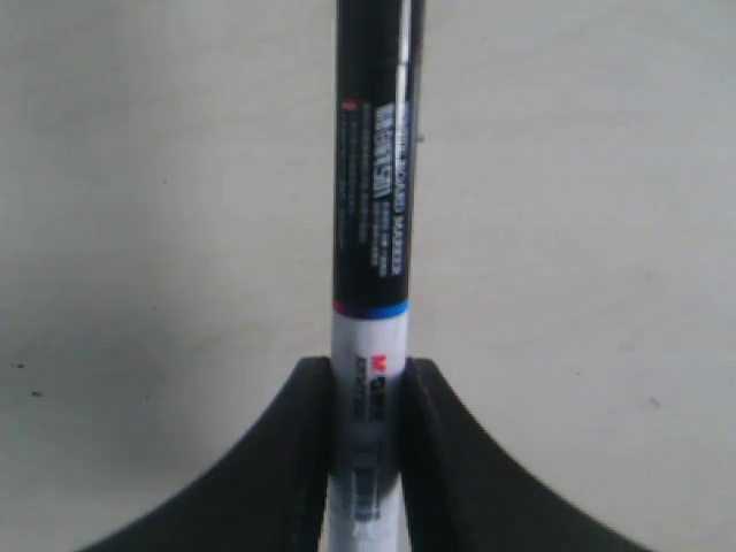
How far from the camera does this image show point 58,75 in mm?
131

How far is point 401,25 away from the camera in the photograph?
84 millimetres

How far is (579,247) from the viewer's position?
0.147 m

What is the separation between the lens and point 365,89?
86mm

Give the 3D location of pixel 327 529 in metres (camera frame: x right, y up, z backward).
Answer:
(-0.008, -0.055, -0.112)

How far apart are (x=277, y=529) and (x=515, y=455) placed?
11.5cm

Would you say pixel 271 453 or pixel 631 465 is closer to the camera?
pixel 271 453

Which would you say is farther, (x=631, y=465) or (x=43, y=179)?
(x=631, y=465)

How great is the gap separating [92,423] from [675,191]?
16.3 cm

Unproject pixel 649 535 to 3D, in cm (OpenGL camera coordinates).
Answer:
(8.4, -8.4, -16.9)

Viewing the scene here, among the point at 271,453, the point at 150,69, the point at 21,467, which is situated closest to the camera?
the point at 271,453

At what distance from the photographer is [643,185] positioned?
5.67 inches

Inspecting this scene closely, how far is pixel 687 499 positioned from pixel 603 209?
0.302 ft

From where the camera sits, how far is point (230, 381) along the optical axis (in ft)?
0.496

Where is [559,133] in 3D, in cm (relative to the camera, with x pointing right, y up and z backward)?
(4.8, 2.9, -14.0)

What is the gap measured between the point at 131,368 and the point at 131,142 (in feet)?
0.192

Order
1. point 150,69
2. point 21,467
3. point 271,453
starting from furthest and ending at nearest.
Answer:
point 21,467
point 150,69
point 271,453

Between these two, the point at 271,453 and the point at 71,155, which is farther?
the point at 71,155

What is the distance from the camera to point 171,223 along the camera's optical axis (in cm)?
14.0

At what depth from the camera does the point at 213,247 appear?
14.2 centimetres

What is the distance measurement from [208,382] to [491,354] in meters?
0.076

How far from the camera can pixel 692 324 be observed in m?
0.154

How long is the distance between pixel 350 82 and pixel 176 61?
0.064 meters
